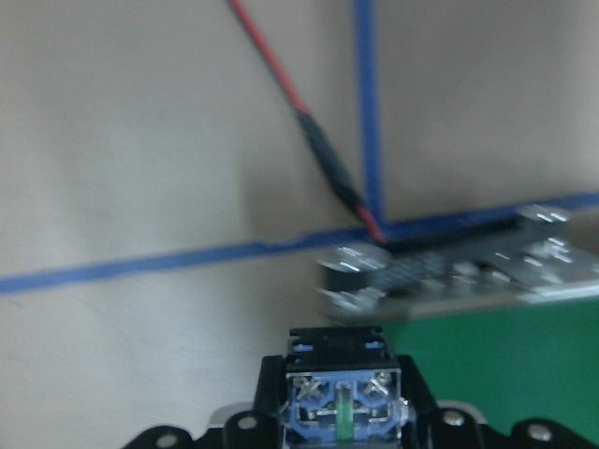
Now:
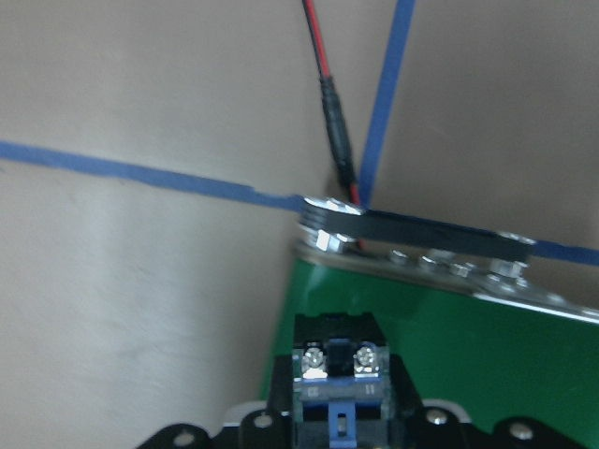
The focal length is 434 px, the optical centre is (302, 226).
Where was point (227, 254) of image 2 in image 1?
[261, 310]
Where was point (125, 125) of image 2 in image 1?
[121, 223]
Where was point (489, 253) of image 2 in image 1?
[520, 248]
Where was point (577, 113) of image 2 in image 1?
[571, 59]
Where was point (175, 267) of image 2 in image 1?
[215, 336]
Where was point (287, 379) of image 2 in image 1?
moved
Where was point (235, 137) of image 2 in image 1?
[231, 199]
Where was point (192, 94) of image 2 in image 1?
[174, 171]
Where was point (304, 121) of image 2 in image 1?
[293, 160]
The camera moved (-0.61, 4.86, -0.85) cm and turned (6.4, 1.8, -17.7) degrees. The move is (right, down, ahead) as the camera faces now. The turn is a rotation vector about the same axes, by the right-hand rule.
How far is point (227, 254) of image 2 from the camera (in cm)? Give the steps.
Same point in image 1: (261, 310)
Lens distortion: small
Without the rotation = (261, 310) rotated by (-6.4, -1.8, 17.7) degrees = (214, 342)
Shift in y = 342 − 254 = 88 px
Pixels from centre = 342 − 226 = 116 px
Depth = (focal length × move down − pixels from centre × move ahead) / shift = (434 × 4.86 − 116 × (-0.85)) / 88 = (2109.24 − (-98.6)) / 88 = 2207.84 / 88 = 25.1 cm
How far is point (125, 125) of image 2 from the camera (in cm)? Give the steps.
Same point in image 1: (121, 223)
Lens distortion: small
Without the rotation = (121, 223) rotated by (-6.4, -1.8, 17.7) degrees = (107, 213)
Shift in y = 213 − 125 = 88 px
Pixels from centre = 213 − 226 = -13 px
Depth = (focal length × move down − pixels from centre × move ahead) / shift = (434 × 4.86 − (-13) × (-0.85)) / 88 = (2109.24 − 11.05) / 88 = 2098.19 / 88 = 23.8 cm
